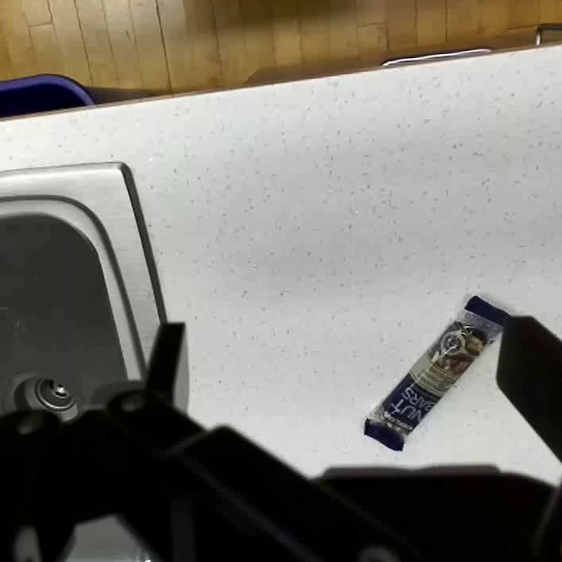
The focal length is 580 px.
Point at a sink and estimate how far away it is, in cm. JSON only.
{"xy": [102, 181], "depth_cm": 47.1}
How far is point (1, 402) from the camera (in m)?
0.749
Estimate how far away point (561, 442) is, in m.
0.129
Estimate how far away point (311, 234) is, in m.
0.472
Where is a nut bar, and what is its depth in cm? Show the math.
Location: (435, 374)
Opposite edges: (377, 440), (492, 304)
Span in pixels = sqrt((492 - 377)^2 + (440 - 304)^2) = 178 px
Actual span: about 15.8 cm
Distance = focal length * actual span / span in pixels = 580 * 15.8 / 178 = 51.5 cm
